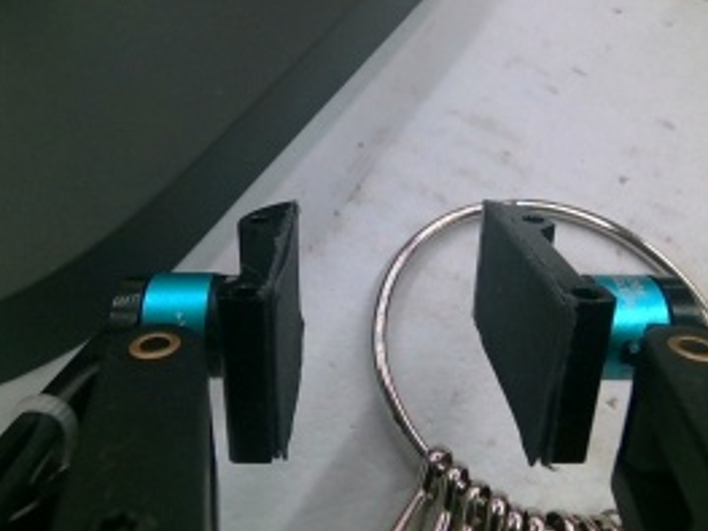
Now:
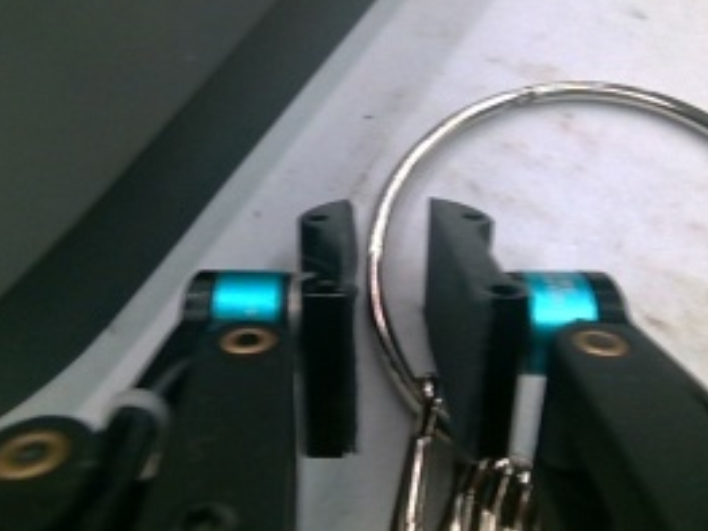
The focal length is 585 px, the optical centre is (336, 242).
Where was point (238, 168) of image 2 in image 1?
[260, 175]
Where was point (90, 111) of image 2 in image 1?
[137, 126]
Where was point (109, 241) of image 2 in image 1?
[179, 207]
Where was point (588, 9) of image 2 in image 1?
[517, 83]
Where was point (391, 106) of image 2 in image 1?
[377, 139]
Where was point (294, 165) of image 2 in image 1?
[304, 176]
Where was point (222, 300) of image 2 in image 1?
moved
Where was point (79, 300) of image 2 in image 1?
[150, 253]
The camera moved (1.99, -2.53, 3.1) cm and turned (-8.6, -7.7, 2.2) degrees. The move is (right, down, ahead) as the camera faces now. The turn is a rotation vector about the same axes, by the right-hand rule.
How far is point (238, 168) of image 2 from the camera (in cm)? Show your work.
In image 1: (260, 175)
Lens distortion: small
Without the rotation = (260, 175) rotated by (8.6, 7.7, -2.2) degrees = (334, 86)
Disparity in x = 334 − 238 = 96 px
Pixels from centre = 334 − 336 = -2 px
Depth = (focal length × move right − pixels from centre × move ahead) ÷ disparity = (585 × 1.99 − (-2) × 3.1) ÷ 96 = (1164.15 − (-6.2)) ÷ 96 = 1170.35 ÷ 96 = 12.2 cm
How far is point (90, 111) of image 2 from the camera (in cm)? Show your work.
In image 1: (137, 126)
Lens distortion: small
Without the rotation = (137, 126) rotated by (8.6, 7.7, -2.2) degrees = (209, 44)
Disparity in x = 209 − 90 = 119 px
Pixels from centre = 209 − 336 = -127 px
Depth = (focal length × move right − pixels from centre × move ahead) ÷ disparity = (585 × 1.99 − (-127) × 3.1) ÷ 119 = (1164.15 − (-393.7)) ÷ 119 = 1557.85 ÷ 119 = 13.1 cm
